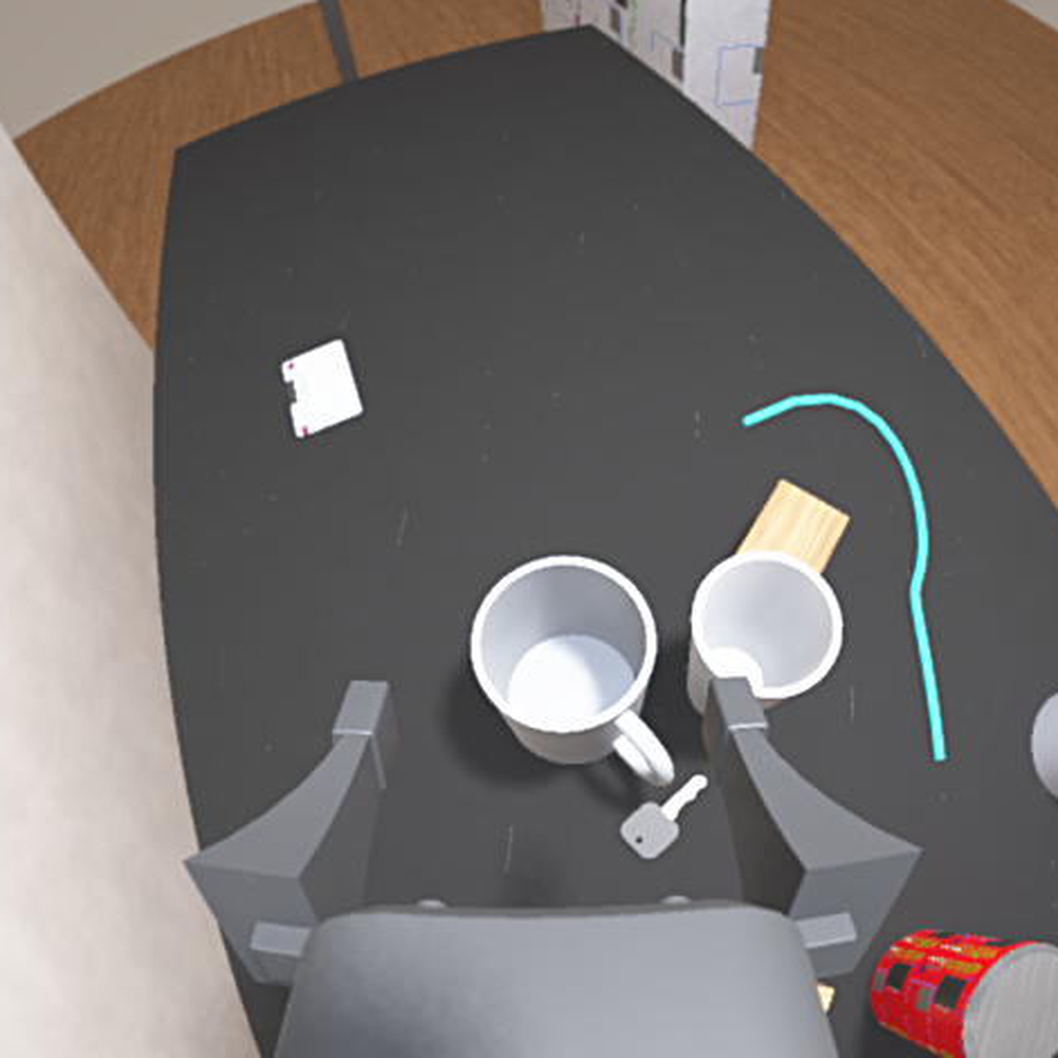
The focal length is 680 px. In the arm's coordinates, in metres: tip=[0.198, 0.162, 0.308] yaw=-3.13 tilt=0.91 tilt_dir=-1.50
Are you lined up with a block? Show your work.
Block: at (796, 529)
Where the gripper would land, going straight down: (579, 795)
Error right in the image ≈ 0.131 m
Error up in the image ≈ 0.135 m
Image right, in the arm's axes = (cos(yaw), sin(yaw)) = (cos(-3.13), sin(-3.13)) = (-1.000, -0.012)
Image up, in the arm's axes = (-sin(yaw), cos(yaw)) = (0.012, -1.000)
Move = error right × image right + error up × image up = 0.131 × (-1.000, -0.012) + 0.135 × (0.012, -1.000) = (-0.129, -0.137) m
Goal = tip + move = (0.198, 0.162) + (-0.129, -0.137) = (0.069, 0.025) m
Distance to move = √((-0.129)² + (-0.137)²) = 0.188 m
Lined up (within 0.02 m)? 0.188 ≥ 0.02, so no
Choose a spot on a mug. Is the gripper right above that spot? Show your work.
Mug: at (571, 663)
Where the gripper would land, going straight down: (579, 795)
Error right in the image ≈ -0.003 m
Error up in the image ≈ 0.079 m
Image right, in the arm's axes = (cos(yaw), sin(yaw)) = (cos(-3.13), sin(-3.13)) = (-1.000, -0.012)
Image up, in the arm's axes = (-sin(yaw), cos(yaw)) = (0.012, -1.000)
Move = error right × image right + error up × image up = -0.003 × (-1.000, -0.012) + 0.079 × (0.012, -1.000) = (0.004, -0.079) m
Goal = tip + move = (0.198, 0.162) + (0.004, -0.079) = (0.202, 0.083) m
Distance to move = √(0.004² + (-0.079)²) = 0.079 m
Lined up (within 0.02 m)? 0.079 ≥ 0.02, so no
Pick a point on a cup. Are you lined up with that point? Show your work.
Cup: at (762, 627)
Where the gripper would land, going straight down: (579, 795)
Error right in the image ≈ 0.106 m
Error up in the image ≈ 0.083 m
Image right, in the arm's axes = (cos(yaw), sin(yaw)) = (cos(-3.13), sin(-3.13)) = (-1.000, -0.012)
Image up, in the arm's axes = (-sin(yaw), cos(yaw)) = (0.012, -1.000)
Move = error right × image right + error up × image up = 0.106 × (-1.000, -0.012) + 0.083 × (0.012, -1.000) = (-0.105, -0.084) m
Goal = tip + move = (0.198, 0.162) + (-0.105, -0.084) = (0.093, 0.078) m
Distance to move = √((-0.105)² + (-0.084)²) = 0.134 m
Lined up (within 0.02 m)? 0.134 ≥ 0.02, so no
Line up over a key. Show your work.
Key: at (657, 823)
Where the gripper would land, going straight down: (579, 795)
Error right in the image ≈ 0.044 m
Error up in the image ≈ -0.019 m
Image right, in the arm's axes = (cos(yaw), sin(yaw)) = (cos(-3.13), sin(-3.13)) = (-1.000, -0.012)
Image up, in the arm's axes = (-sin(yaw), cos(yaw)) = (0.012, -1.000)
Move = error right × image right + error up × image up = 0.044 × (-1.000, -0.012) + (-0.019) × (0.012, -1.000) = (-0.044, 0.018) m
Goal = tip + move = (0.198, 0.162) + (-0.044, 0.018) = (0.154, 0.180) m
Distance to move = √((-0.044)² + 0.018²) = 0.048 m
Lined up before the move (within 0.02 m)? 0.048 ≥ 0.02, so no
